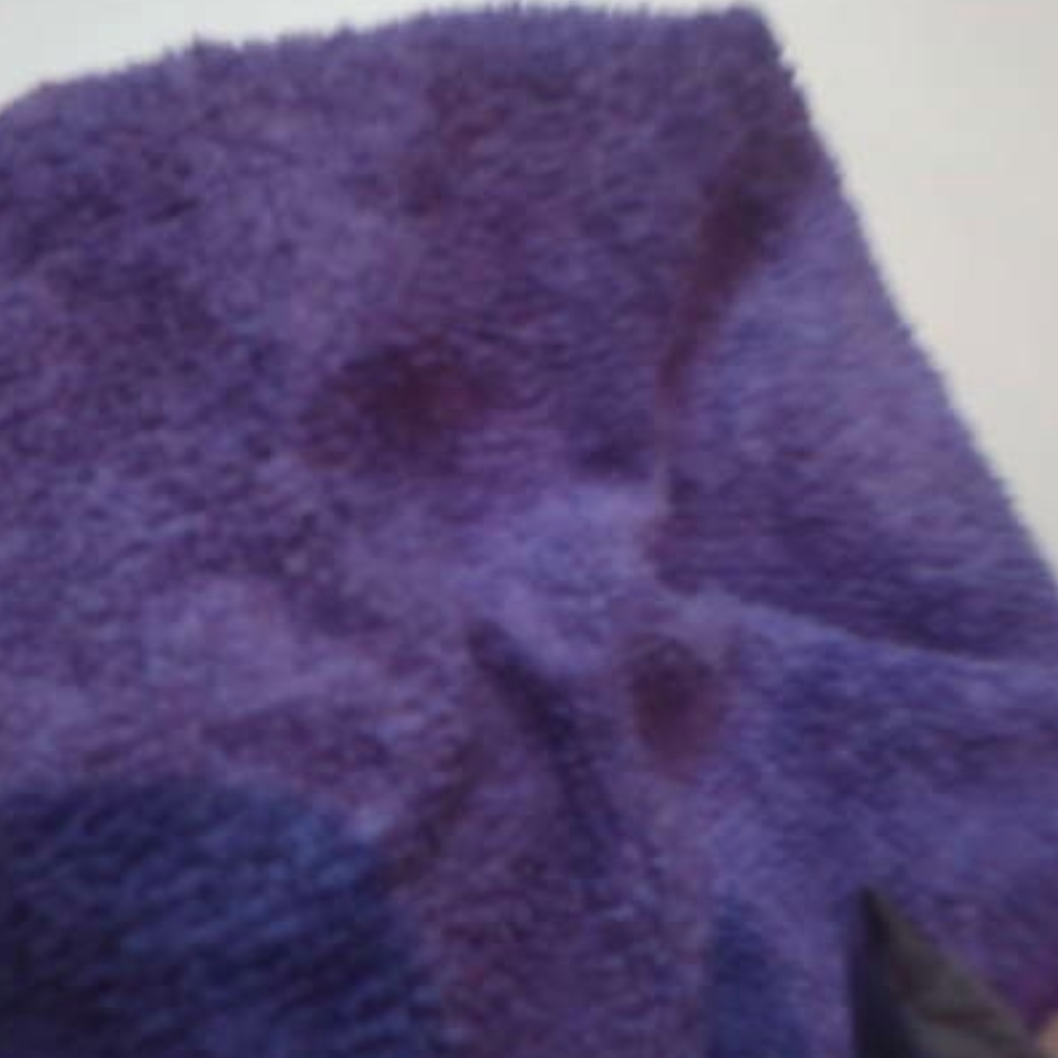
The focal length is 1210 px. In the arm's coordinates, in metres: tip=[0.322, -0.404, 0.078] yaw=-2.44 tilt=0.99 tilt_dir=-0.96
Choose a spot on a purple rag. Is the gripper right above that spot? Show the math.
Purple rag: pixel (351, 533)
Going straight down, the gripper lands at: (387, 940)
Error right in the picture ≈ -0.006 m
Error up in the picture ≈ 0.034 m
Picture right, in the arm's axes = (cos(yaw), sin(yaw)) = (cos(-2.44), sin(-2.44)) = (-0.764, -0.645)
Picture up, in the arm's axes = (-sin(yaw), cos(yaw)) = (0.645, -0.764)
Move = error right × picture right + error up × picture up = -0.006 × (-0.764, -0.645) + 0.034 × (0.645, -0.764) = (0.027, -0.022) m
New position = tip + move = (0.322, -0.404) + (0.027, -0.022) = (0.349, -0.426) m
Length of the move = √(0.027² + (-0.022)²) = 0.035 m
Lined up (within 0.02 m)? 0.035 ≥ 0.02, so no
